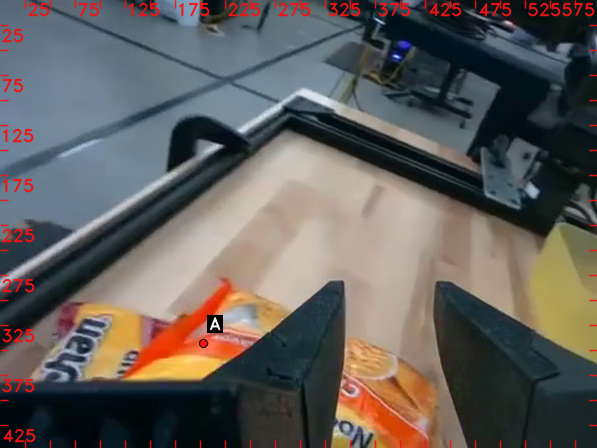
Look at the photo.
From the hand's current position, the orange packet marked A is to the left.
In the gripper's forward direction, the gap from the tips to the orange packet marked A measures 55 mm.
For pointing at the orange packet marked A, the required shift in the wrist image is down.
